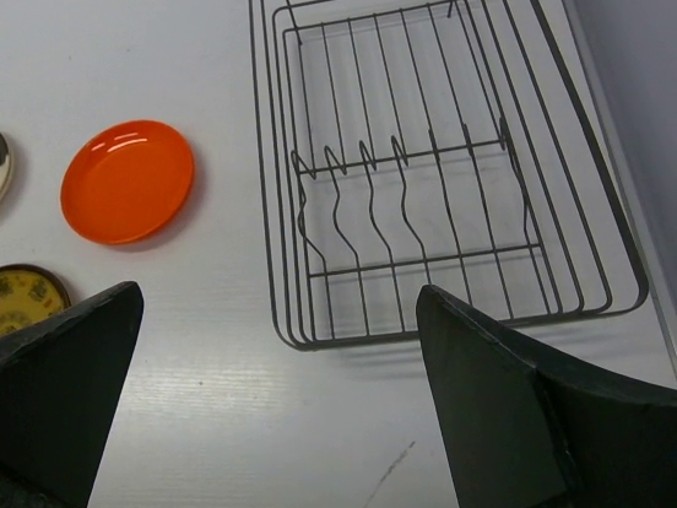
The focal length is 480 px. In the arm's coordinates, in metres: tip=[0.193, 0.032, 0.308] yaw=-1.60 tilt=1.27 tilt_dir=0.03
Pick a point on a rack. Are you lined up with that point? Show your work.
Rack: at (429, 151)
Spot straight below the gripper: (349, 385)
Offset right in the picture ~ 0.089 m
Offset up in the picture ~ 0.224 m
Picture right, in the arm's axes = (cos(yaw), sin(yaw)) = (cos(-1.60), sin(-1.60)) = (-0.029, -1.000)
Picture up, in the arm's axes = (-sin(yaw), cos(yaw)) = (1.000, -0.029)
Move = offset right * picture right + offset up * picture up = 0.089 * (-0.029, -1.000) + 0.224 * (1.000, -0.029) = (0.221, -0.095) m
New position = tip + move = (0.193, 0.032) + (0.221, -0.095) = (0.414, -0.063) m
Distance to move = sqrt(0.221**2 + (-0.095)**2) = 0.241 m
Lined up (within 0.02 m)? 0.241 >= 0.02, so no
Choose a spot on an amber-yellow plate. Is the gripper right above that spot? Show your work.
Amber-yellow plate: at (12, 297)
Spot straight below the gripper: (349, 385)
Offset right in the picture ~ -0.342 m
Offset up in the picture ~ 0.085 m
Picture right, in the arm's axes = (cos(yaw), sin(yaw)) = (cos(-1.60), sin(-1.60)) = (-0.029, -1.000)
Picture up, in the arm's axes = (-sin(yaw), cos(yaw)) = (1.000, -0.029)
Move = offset right * picture right + offset up * picture up = -0.342 * (-0.029, -1.000) + 0.085 * (1.000, -0.029) = (0.095, 0.340) m
New position = tip + move = (0.193, 0.032) + (0.095, 0.340) = (0.288, 0.372) m
Distance to move = sqrt(0.095**2 + 0.340**2) = 0.353 m
Lined up (within 0.02 m)? 0.353 >= 0.02, so no
